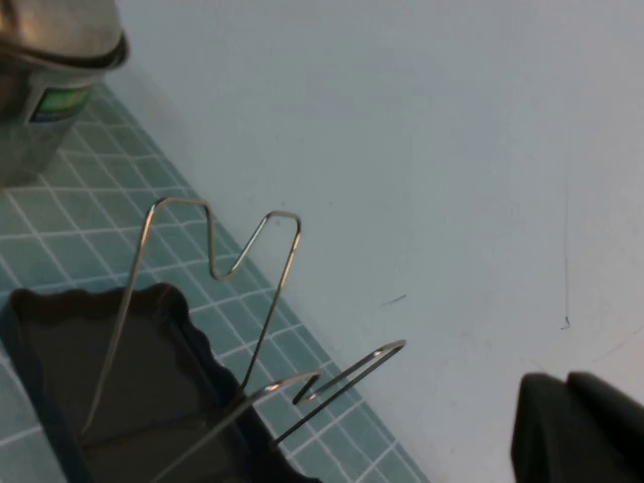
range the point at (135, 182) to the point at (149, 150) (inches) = 3
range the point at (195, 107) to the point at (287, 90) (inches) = 5
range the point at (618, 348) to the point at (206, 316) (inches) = 14
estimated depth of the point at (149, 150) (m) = 0.68
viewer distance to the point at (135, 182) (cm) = 61
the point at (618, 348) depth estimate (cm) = 51
